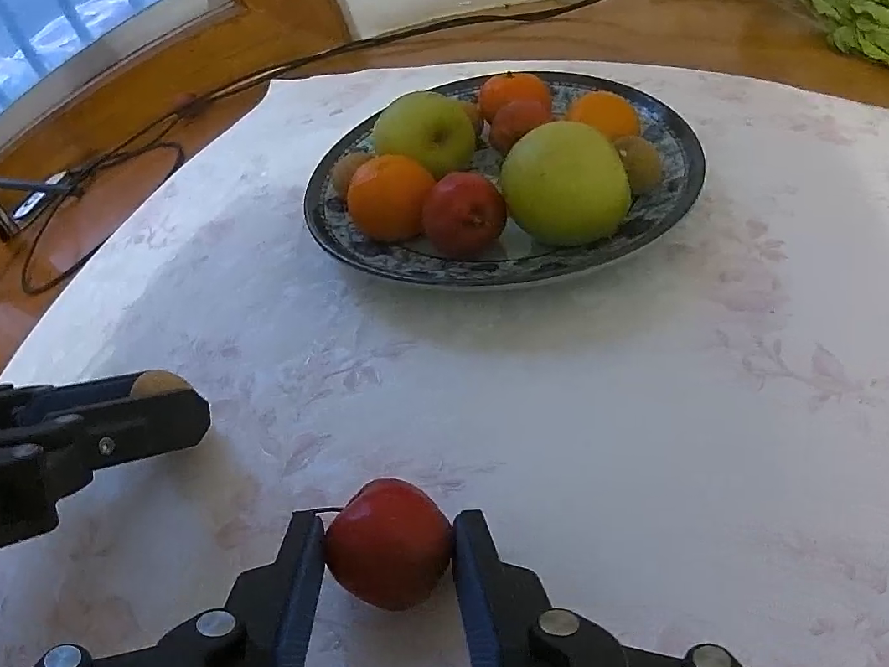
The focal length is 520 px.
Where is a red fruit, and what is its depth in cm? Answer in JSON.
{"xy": [387, 547], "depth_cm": 10.8}
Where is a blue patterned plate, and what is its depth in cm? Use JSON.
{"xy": [517, 260], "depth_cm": 17.6}
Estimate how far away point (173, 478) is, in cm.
17.6
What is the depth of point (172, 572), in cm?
15.3
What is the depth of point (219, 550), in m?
0.15
